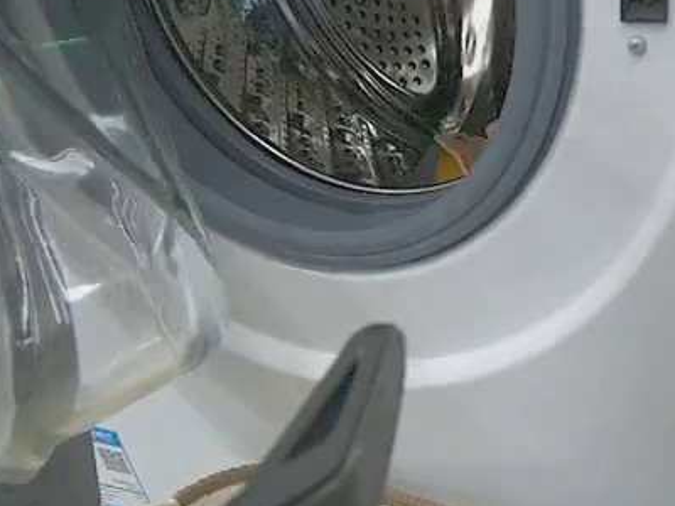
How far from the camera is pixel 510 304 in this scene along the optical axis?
0.49m

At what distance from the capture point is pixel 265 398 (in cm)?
62.4

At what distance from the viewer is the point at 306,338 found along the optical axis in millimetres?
589

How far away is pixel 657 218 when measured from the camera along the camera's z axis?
40.5 cm

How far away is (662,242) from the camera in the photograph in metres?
0.40

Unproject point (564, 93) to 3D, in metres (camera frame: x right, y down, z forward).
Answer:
(0.115, -0.083, 0.419)

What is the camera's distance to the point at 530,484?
1.754ft

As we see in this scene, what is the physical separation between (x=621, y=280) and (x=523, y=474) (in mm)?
173

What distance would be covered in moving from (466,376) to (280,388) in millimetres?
151

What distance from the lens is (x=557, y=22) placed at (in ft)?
1.30

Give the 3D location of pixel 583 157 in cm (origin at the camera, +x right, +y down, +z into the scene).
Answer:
(12.8, -5.1, 42.5)

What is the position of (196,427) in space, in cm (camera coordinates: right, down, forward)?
(-10.6, 13.6, 68.2)

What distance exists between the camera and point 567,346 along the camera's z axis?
46.6 centimetres

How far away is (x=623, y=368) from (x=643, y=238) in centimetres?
8.4

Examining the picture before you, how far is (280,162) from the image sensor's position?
60.0cm
